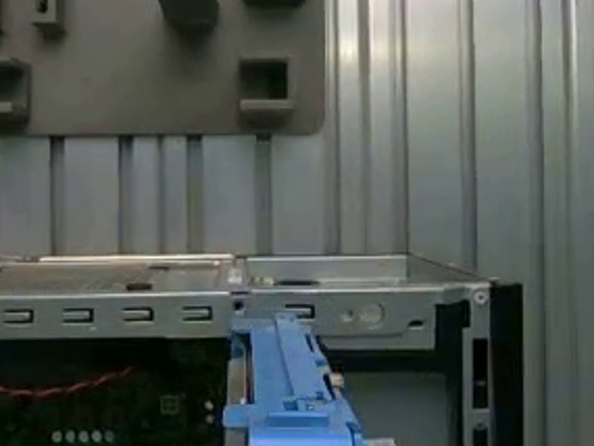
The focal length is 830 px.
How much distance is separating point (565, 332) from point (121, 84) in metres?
0.297

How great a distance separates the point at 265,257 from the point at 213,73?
109 millimetres

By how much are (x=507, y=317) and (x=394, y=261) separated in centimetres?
15.5

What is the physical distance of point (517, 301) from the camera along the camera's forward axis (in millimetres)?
315

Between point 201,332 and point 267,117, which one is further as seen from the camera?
point 267,117

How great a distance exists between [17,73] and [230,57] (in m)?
0.120

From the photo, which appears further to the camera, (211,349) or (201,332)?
(211,349)

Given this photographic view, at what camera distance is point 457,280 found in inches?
13.50

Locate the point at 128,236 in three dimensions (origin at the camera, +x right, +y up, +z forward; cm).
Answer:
(-9.8, -0.8, 47.5)

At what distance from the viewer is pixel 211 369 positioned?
0.462m

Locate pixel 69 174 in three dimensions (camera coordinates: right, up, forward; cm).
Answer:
(-13.2, 2.8, 47.1)

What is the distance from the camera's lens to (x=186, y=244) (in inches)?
18.77

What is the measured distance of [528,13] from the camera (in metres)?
0.490

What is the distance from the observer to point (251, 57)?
1.413 ft

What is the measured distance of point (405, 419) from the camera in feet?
1.073

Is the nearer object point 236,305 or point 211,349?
point 236,305

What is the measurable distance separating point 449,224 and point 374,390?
0.608ft

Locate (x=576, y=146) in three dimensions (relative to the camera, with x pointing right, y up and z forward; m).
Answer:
(0.164, 0.045, 0.494)

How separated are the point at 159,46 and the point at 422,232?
18.7 centimetres

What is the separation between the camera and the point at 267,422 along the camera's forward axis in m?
0.150

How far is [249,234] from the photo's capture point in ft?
1.573
